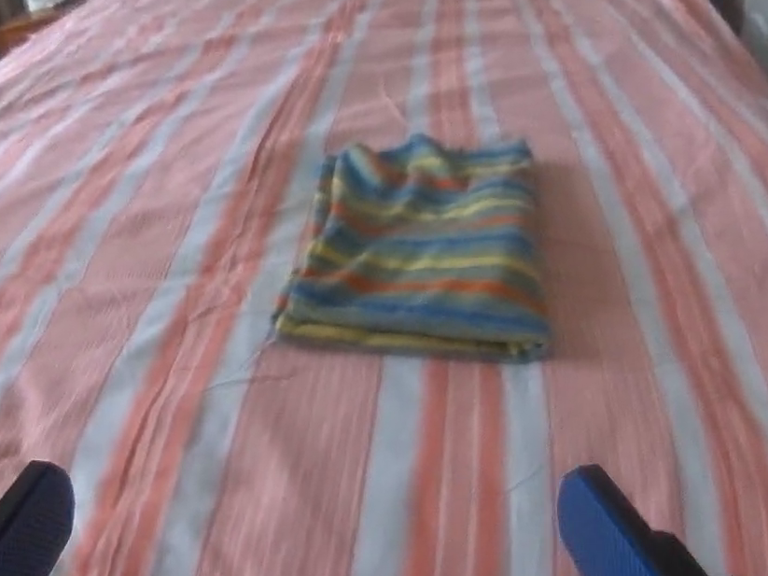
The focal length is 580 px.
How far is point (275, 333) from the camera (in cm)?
40.1
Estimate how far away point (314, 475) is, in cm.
32.0
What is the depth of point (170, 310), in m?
0.432
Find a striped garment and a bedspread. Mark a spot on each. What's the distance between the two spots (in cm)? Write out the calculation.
Striped garment: at (414, 250), depth ≈ 45.1 cm
Bedspread: at (648, 208), depth ≈ 46.5 cm
Difference in the image plane ≈ 23.3 cm
Depth difference = 46.5 - 45.1 = 1.4 cm
Total distance = sqrt(difference in the image plane^2 + depth difference^2) = sqrt(23.3^2 + 1.4^2) = 23.3 cm
